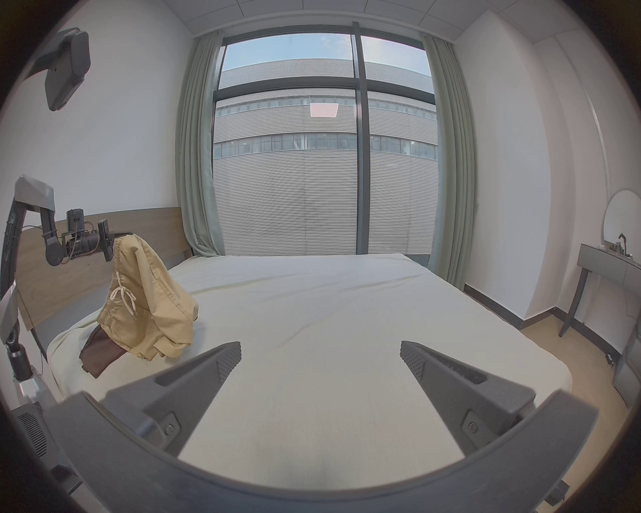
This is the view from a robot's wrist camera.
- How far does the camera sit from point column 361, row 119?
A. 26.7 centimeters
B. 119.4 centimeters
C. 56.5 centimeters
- B
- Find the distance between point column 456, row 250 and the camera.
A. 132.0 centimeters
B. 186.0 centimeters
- A
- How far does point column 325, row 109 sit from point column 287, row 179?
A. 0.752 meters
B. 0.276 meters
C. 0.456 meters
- A
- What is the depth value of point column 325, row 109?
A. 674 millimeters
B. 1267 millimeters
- B
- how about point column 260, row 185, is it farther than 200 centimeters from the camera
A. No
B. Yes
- A
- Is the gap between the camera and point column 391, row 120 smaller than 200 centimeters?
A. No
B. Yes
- B
